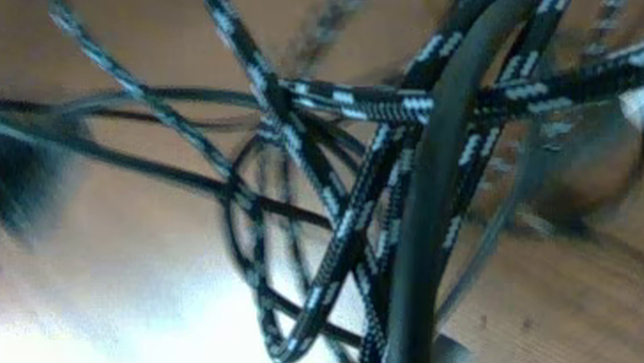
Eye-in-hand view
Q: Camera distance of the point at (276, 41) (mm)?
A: Maybe 357 millimeters.
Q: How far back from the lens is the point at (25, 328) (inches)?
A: Somewhere near 23.1 inches.
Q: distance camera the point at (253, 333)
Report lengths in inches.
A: Its depth is about 14.5 inches.
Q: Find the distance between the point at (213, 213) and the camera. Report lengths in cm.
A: I'd say 39.7 centimeters.
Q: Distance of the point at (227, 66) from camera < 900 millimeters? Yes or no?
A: yes
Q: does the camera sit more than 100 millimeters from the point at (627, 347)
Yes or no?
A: yes
